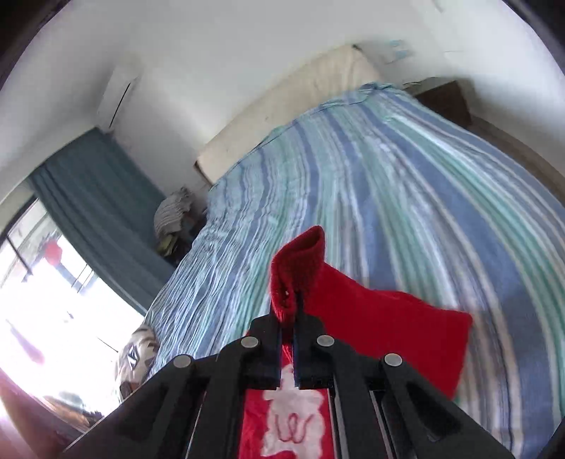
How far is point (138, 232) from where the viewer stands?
6.503 feet

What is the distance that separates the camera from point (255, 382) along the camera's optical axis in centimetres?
7.1

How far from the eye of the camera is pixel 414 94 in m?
0.92

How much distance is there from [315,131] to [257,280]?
0.95 m

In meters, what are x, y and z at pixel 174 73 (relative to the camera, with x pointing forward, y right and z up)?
(1.290, -0.964, 1.484)

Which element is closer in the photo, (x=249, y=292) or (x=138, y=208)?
(x=249, y=292)

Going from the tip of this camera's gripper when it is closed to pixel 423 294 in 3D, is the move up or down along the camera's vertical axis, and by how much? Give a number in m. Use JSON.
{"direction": "down", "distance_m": 0.044}

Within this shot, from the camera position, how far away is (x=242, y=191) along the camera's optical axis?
55.92 inches

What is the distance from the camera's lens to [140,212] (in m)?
2.05

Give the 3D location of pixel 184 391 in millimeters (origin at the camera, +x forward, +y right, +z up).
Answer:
(53, -33, -48)

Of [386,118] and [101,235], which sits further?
[101,235]

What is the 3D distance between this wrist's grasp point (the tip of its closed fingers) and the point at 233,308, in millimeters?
532

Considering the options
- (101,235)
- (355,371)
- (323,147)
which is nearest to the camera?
(355,371)

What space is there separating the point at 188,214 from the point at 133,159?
106.9 cm

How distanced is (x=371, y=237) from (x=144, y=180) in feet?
8.71

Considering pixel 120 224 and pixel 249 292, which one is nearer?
pixel 249 292

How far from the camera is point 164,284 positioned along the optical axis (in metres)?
1.86

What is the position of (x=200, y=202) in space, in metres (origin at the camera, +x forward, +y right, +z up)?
(2.294, -0.946, 0.451)

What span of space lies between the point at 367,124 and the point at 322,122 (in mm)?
296

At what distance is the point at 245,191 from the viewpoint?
139.0 centimetres

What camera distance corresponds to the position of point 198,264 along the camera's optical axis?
1.17 m

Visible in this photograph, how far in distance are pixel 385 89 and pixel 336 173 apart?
0.80 meters

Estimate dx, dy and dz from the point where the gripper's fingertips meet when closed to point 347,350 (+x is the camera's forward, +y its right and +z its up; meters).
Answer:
(-0.055, 0.023, -0.005)

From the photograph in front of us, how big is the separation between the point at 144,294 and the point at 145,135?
1.68 m

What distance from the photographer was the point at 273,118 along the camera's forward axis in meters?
1.33

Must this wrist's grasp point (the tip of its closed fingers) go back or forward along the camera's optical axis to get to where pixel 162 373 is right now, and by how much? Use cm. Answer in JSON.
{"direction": "back", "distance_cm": 7.1}

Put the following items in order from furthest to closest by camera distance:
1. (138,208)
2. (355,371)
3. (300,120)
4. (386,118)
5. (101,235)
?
(138,208) > (101,235) > (300,120) > (386,118) > (355,371)
